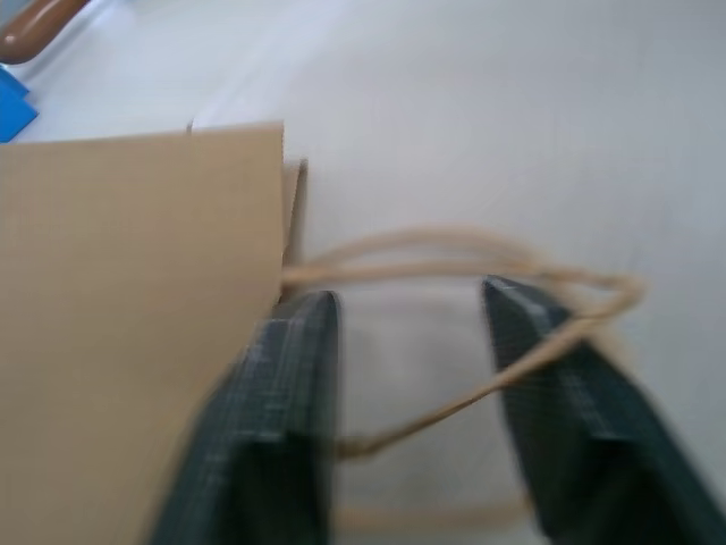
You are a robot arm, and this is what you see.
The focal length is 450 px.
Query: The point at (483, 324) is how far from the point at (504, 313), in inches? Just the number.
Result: 1
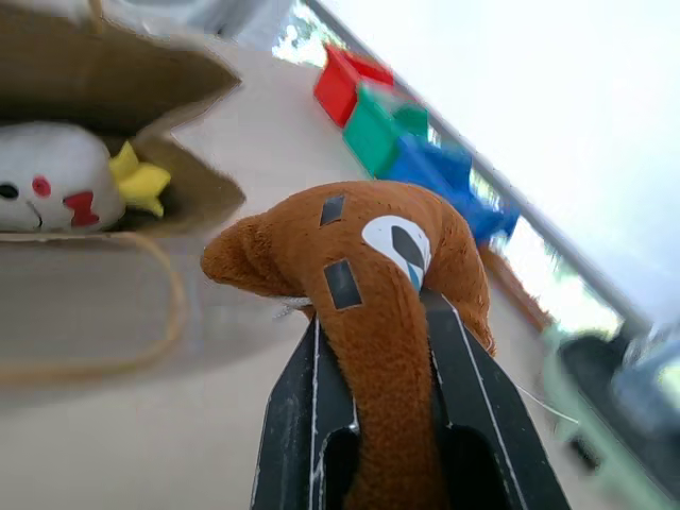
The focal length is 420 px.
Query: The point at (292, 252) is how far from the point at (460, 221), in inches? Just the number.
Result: 2
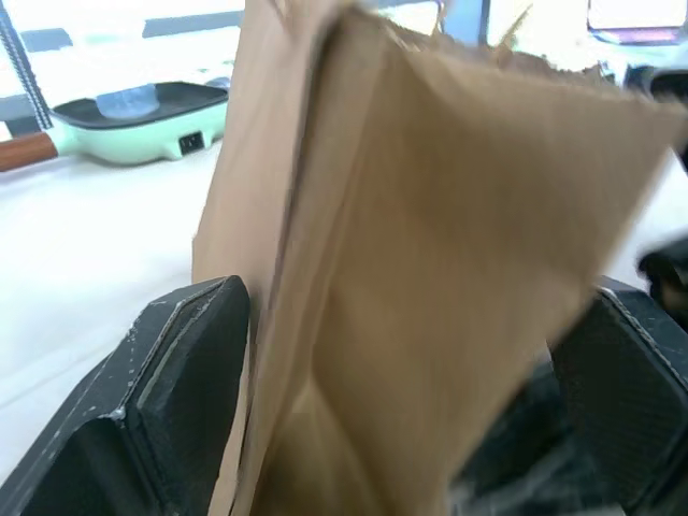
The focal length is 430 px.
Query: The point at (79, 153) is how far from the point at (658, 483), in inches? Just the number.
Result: 21
